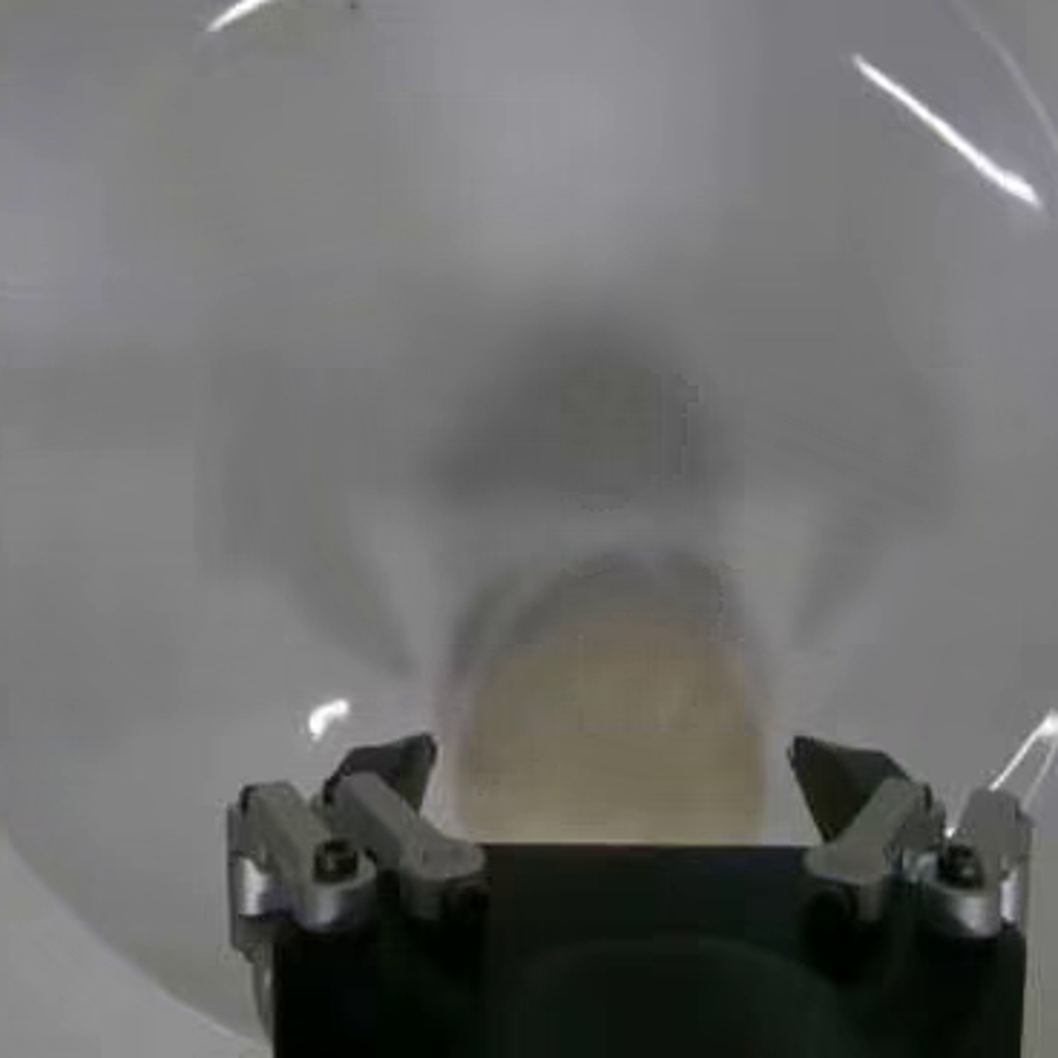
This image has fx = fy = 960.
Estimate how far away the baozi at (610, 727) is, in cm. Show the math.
Real size ≈ 8.1 cm
Edge pixels: (467, 727), (757, 727)
Size in the image = 757 − 467 = 290 px
Distance from the camera = focal length × real size ÷ size in the image = 960 × 8.1 ÷ 290 = 26.8 cm
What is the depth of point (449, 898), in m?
0.146
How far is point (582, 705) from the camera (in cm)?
26.1
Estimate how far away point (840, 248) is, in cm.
26.5
